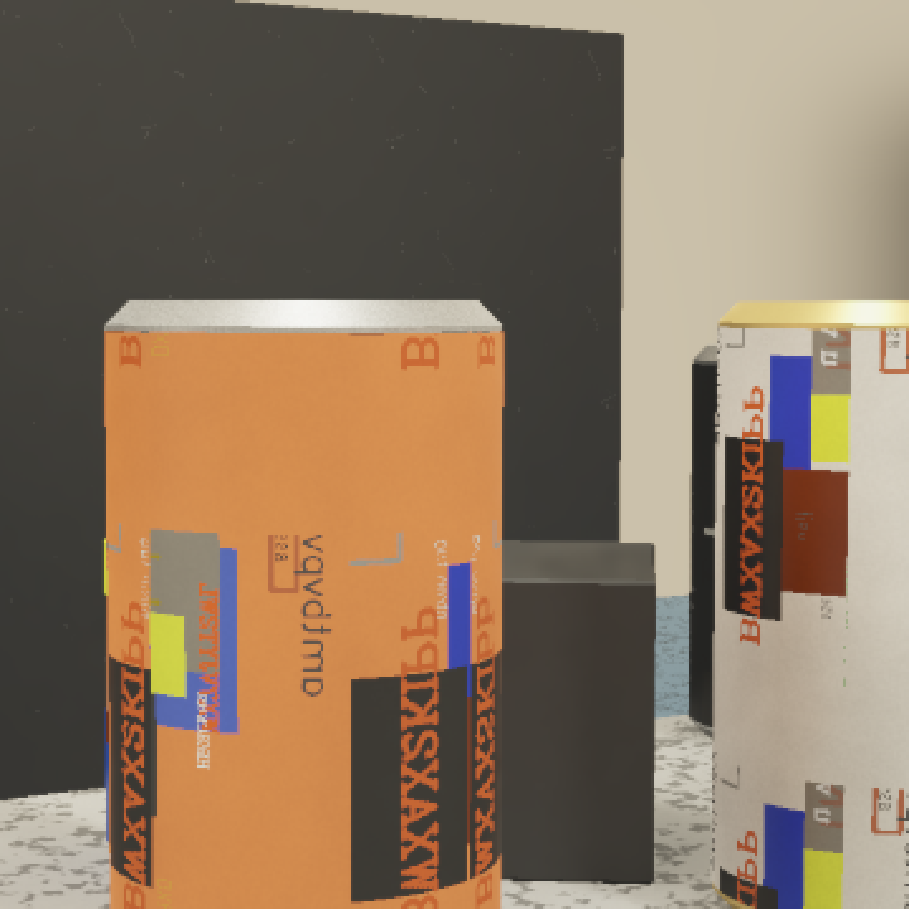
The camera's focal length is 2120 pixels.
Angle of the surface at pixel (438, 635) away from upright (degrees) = 0 deg
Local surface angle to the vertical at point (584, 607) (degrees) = 0 deg
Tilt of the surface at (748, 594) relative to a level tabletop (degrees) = 90 deg
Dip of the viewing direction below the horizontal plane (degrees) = 4 deg
